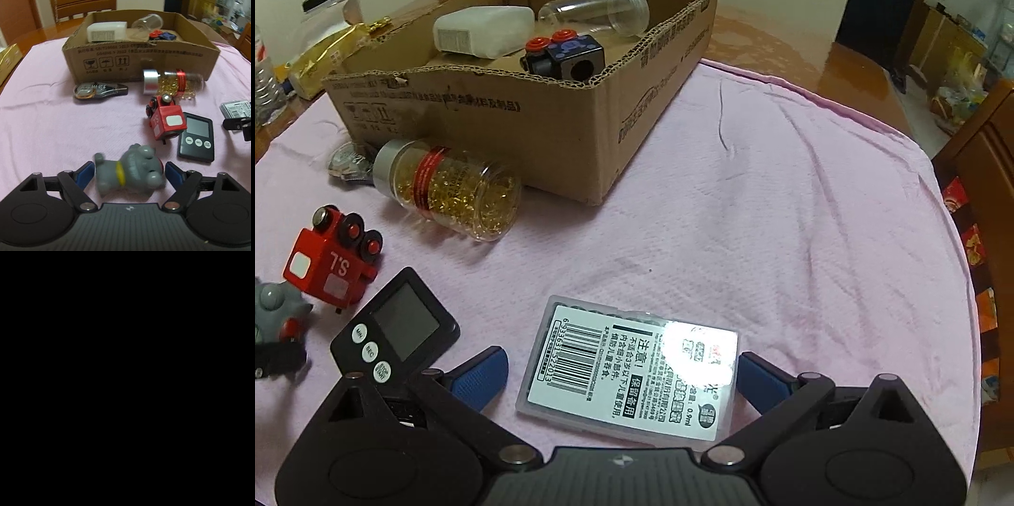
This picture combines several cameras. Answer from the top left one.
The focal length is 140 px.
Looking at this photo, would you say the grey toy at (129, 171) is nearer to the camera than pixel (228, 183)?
No.
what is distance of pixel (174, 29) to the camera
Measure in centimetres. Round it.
34
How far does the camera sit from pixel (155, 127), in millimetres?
160
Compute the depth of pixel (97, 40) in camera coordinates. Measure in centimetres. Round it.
27
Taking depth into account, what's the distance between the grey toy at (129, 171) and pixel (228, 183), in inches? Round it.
3
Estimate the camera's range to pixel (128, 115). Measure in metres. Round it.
0.20
